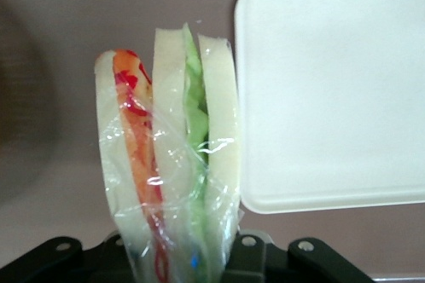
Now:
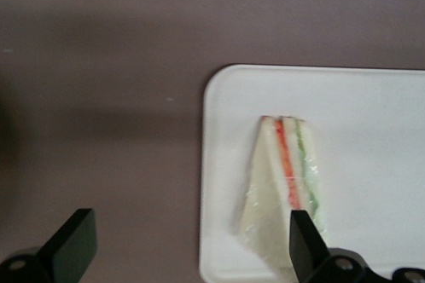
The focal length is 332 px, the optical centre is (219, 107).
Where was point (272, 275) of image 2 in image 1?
[312, 198]
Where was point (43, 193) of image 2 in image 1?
[84, 127]
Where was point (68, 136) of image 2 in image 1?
hidden
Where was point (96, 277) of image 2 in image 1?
hidden
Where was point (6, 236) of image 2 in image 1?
[55, 171]
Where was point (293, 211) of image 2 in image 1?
on the gripper
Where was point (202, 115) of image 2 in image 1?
[233, 36]
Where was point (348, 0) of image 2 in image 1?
out of view
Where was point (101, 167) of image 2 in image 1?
hidden
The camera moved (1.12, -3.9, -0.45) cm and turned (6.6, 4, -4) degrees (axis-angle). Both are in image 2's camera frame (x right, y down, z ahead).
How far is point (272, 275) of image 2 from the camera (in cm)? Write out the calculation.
Same point in image 1: (312, 198)
Lens distortion: small
Without the rotation = (312, 198) rotated by (-6.6, -4, 4) degrees = (283, 244)
Disparity in y = 244 - 275 = -31 px
Pixels from centre = 244 - 107 = 137 px
Depth = (focal length · move down - pixels from centre · move ahead) / disparity = (332 · (-3.9) - 137 · (-0.45)) / (-31) = (-1294.8 - (-61.65)) / (-31) = -1233.15 / (-31) = 39.8 cm
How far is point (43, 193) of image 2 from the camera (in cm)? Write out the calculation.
Same point in image 1: (84, 127)
Lens distortion: small
Without the rotation = (84, 127) rotated by (-6.6, -4, 4) degrees = (52, 156)
Disparity in y = 156 - 193 = -37 px
Pixels from centre = 156 - 107 = 49 px
Depth = (focal length · move down - pixels from centre · move ahead) / disparity = (332 · (-3.9) - 49 · (-0.45)) / (-37) = (-1294.8 - (-22.05)) / (-37) = -1272.75 / (-37) = 34.4 cm
